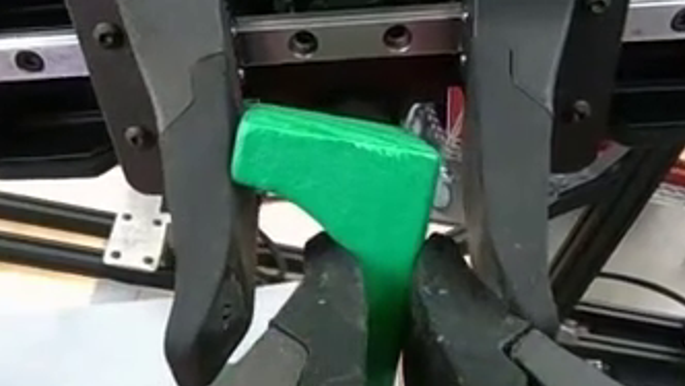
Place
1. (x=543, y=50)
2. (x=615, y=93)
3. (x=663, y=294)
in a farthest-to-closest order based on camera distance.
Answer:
(x=663, y=294) > (x=615, y=93) > (x=543, y=50)

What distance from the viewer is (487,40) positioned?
0.122 m

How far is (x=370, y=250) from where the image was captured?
99 mm

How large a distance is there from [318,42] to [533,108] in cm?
4.9

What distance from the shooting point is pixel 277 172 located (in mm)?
100

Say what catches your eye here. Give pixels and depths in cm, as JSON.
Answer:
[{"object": "green block", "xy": [335, 170], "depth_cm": 9.8}]

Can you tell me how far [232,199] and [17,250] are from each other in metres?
0.570

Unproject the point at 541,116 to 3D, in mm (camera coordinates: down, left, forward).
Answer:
(-14, -35, 119)

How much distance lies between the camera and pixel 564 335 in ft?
2.425

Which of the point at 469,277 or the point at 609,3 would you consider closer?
the point at 469,277

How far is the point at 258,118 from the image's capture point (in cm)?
10.1

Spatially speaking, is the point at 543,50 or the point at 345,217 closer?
the point at 345,217

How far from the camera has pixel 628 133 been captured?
158mm

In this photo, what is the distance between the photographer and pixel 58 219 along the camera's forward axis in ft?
2.123

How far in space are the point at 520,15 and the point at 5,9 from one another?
0.381ft

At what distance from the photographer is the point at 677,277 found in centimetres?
228.9

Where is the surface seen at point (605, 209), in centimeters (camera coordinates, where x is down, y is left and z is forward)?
(1.4, -23.8, 61.6)

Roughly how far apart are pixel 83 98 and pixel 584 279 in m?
0.596
